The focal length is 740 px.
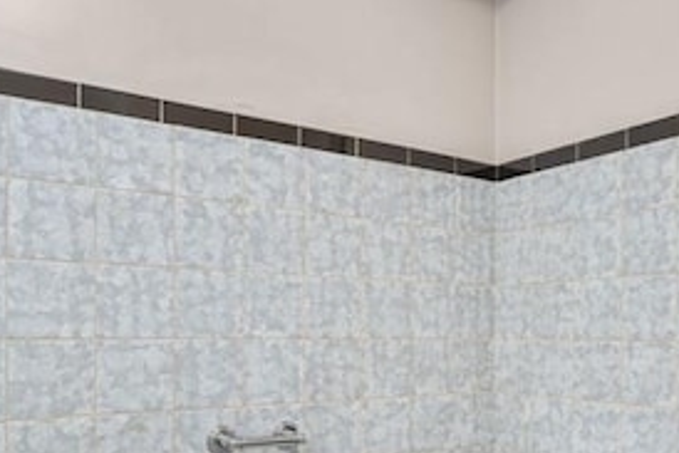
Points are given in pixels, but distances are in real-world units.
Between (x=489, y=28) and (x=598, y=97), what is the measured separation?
51cm

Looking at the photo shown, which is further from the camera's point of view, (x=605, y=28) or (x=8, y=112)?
(x=605, y=28)

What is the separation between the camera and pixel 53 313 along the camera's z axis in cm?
159

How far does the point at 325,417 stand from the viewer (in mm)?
1850

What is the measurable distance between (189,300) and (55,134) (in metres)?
0.43

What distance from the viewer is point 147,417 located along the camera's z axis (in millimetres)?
1647

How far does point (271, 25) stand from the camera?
1942mm

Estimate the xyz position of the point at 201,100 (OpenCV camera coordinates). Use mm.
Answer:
(-304, -280, 1826)

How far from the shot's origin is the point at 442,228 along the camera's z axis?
2.10m

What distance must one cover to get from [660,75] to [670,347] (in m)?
0.66

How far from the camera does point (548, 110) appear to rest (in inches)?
81.7

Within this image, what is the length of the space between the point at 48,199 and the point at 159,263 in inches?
9.9

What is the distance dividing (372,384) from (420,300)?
274 mm

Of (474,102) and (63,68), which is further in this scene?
(474,102)

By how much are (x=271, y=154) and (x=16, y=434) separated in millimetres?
835

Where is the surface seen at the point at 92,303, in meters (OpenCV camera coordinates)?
(-0.51, 0.17, 1.63)

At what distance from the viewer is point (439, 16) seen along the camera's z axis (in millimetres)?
2215

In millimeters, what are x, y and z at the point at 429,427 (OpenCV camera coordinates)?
(255, 562, 1994)

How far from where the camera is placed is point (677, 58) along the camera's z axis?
1712mm

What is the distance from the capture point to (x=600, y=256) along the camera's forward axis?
181cm
